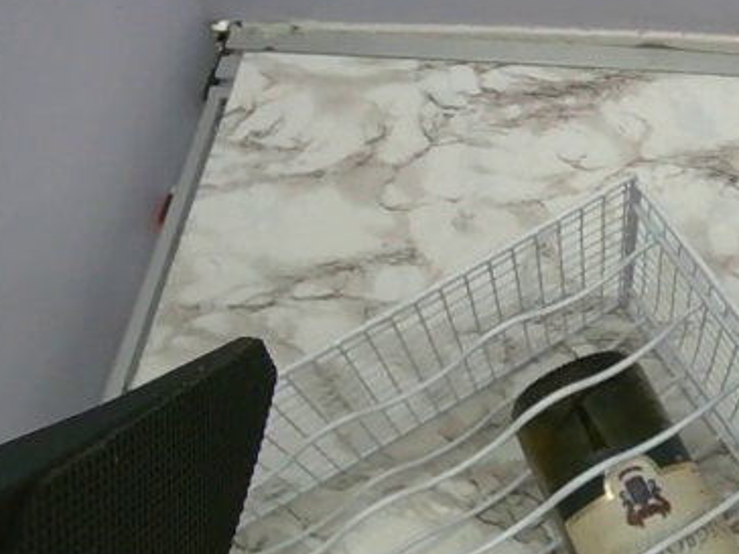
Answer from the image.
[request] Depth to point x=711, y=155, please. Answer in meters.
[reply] 0.575
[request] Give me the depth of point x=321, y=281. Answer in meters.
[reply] 0.599
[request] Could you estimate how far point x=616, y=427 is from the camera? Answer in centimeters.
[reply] 42.8
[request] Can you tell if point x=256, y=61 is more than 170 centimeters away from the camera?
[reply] No
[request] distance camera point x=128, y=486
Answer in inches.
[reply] 4.3
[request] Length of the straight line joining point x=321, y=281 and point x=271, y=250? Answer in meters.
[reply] 0.044
